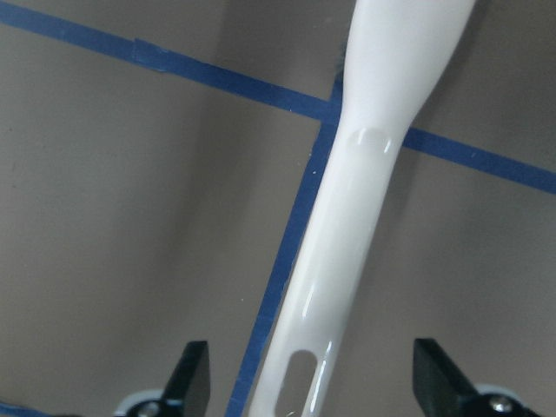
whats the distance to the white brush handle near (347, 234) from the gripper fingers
2.2 in.
